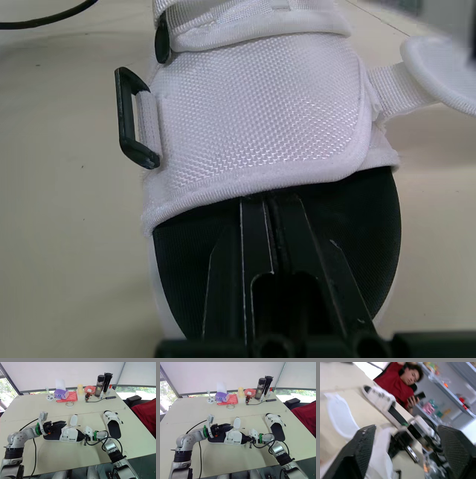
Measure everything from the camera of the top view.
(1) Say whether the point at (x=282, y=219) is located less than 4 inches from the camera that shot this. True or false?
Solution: True.
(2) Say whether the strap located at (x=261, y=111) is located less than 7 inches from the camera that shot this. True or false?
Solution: True.
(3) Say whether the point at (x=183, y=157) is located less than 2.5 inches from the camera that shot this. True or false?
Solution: False.
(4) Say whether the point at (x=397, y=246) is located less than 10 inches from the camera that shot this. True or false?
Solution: True.
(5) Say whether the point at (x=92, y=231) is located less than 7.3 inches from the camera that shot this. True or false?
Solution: True.
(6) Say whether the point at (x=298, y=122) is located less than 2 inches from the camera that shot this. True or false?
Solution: False.
